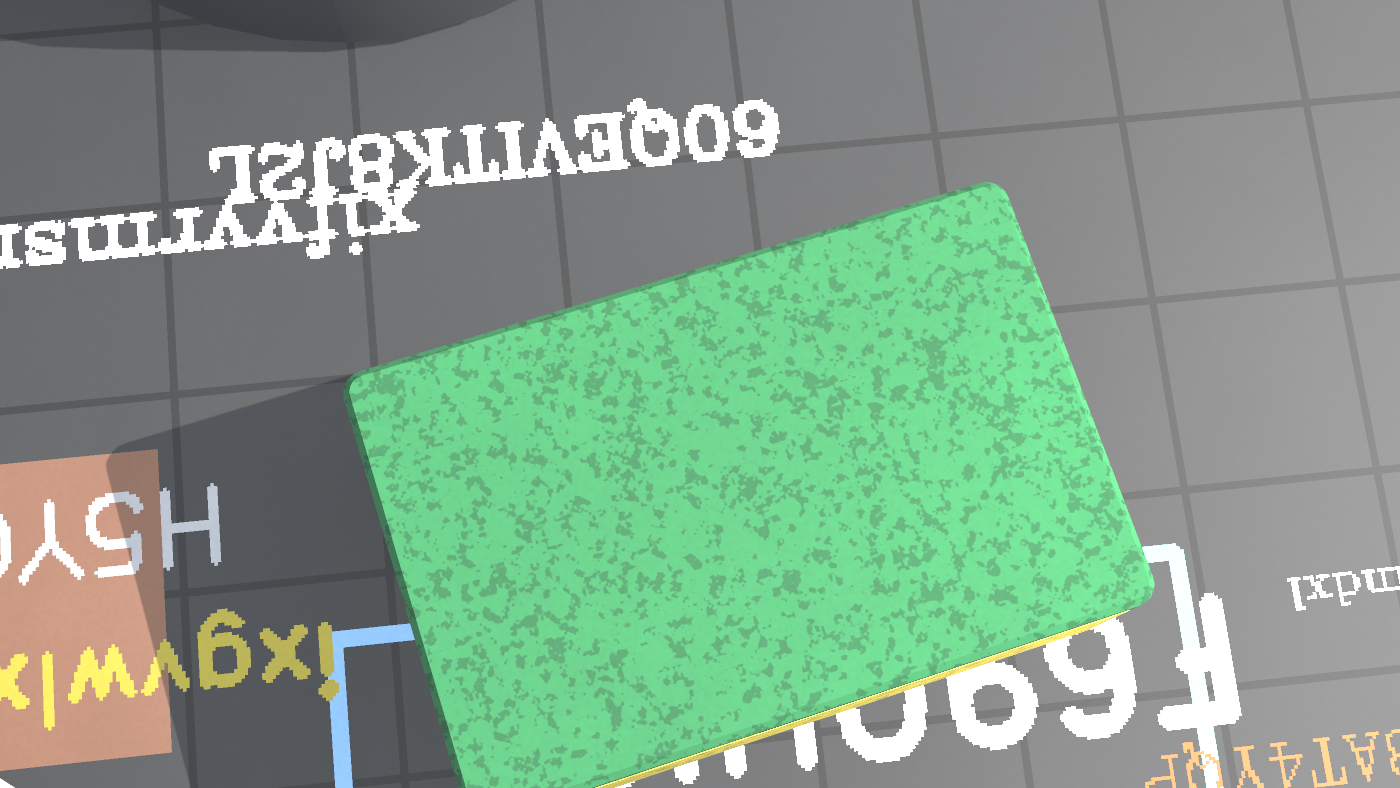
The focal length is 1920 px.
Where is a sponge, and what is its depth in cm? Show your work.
Location: (743, 497)
Edge pixels: (404, 604), (1084, 398)
Size in pixels = √((1084 - 404)² + (604 - 398)²) = 711 px
Actual size ≈ 9.8 cm
Distance = focal length × actual size / size in pixels = 1920 × 9.8 / 711 = 26.5 cm
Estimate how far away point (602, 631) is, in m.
0.259
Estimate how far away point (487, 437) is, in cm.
26.4
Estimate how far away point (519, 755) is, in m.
0.254
